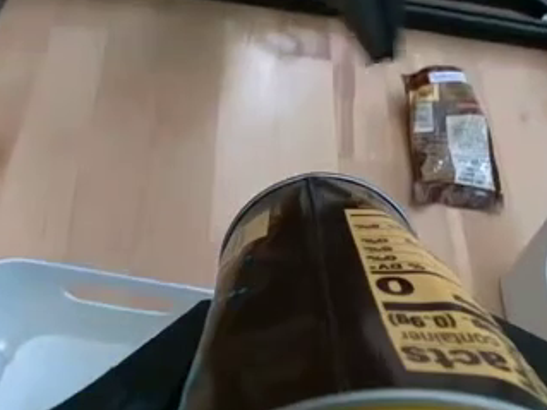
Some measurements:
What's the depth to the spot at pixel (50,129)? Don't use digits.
sixteen inches
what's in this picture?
A dark brown container with a nutrition label fills the foreground above a light wood surface, with a brown packet and part of a white bin also in view.
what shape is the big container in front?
It's a cylinder.
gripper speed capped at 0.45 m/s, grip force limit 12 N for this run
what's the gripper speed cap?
The gripper speed is capped at 0.45 m/s.
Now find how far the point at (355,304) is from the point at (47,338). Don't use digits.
twelve inches
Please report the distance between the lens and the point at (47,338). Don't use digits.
thirteen inches
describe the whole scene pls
A dark brown container with a tan nutrition panel is up close at the bottom of the view, with its printing upside down. Behind it is a light wood surface with a brown plastic packet at the upper right and a white bin at the lower left. Some black parts show along the top edge.
